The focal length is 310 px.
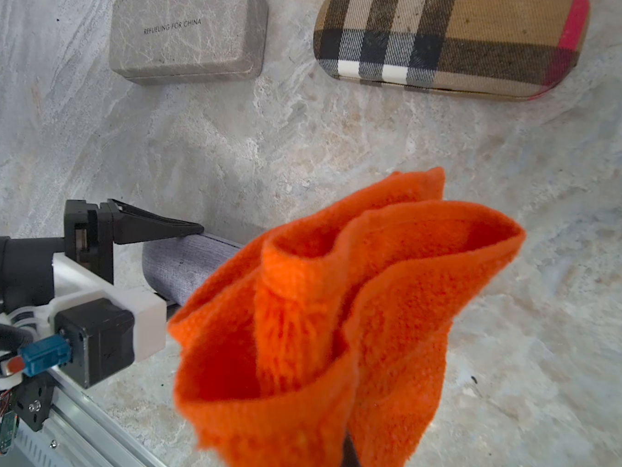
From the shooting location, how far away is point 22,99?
41.9cm

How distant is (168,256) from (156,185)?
9.5 centimetres

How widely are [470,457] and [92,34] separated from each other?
21.35 inches

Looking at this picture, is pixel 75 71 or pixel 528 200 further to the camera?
pixel 75 71

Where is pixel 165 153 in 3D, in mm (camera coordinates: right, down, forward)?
(-152, -78, 318)

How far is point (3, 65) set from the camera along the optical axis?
1.431 ft

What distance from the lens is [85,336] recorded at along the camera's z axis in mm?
150

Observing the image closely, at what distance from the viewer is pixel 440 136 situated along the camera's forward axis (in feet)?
0.725

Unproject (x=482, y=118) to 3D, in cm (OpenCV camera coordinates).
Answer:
(11.8, -7.4, 21.1)

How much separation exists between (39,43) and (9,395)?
1.469ft

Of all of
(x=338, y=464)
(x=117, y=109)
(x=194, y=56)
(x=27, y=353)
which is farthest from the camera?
(x=117, y=109)

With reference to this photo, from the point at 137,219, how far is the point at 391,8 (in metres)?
0.226

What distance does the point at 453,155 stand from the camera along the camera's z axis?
0.716ft

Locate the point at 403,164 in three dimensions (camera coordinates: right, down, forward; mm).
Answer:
(69, -49, 231)

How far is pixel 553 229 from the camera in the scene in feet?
0.649

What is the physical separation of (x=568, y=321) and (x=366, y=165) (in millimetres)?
162

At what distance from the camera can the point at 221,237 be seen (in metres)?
0.272

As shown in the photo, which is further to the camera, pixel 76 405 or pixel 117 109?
pixel 76 405

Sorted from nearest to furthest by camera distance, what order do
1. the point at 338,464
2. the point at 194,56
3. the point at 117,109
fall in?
the point at 338,464 < the point at 194,56 < the point at 117,109

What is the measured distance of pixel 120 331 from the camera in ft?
0.524

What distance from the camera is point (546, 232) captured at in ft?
0.655

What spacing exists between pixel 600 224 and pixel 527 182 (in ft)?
0.147

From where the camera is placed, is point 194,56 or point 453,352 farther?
point 194,56
